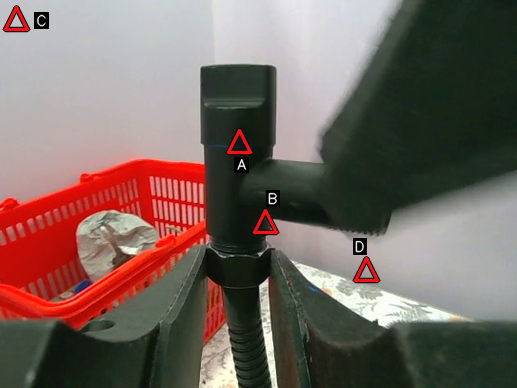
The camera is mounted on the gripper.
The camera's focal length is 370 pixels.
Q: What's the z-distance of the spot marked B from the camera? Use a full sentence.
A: The camera is separated from the spot marked B by 13.1 centimetres.
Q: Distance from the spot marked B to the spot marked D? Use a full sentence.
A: The spot marked D and the spot marked B sit about 72.9 centimetres from each other.
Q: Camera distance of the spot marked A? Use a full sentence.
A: The spot marked A appears at a camera distance of 11.9 centimetres.
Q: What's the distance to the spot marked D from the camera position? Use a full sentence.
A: The range from the camera to the spot marked D is 80.6 centimetres.
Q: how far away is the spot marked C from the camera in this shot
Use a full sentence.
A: From the viewpoint of this photo, the spot marked C is 55.7 centimetres away.
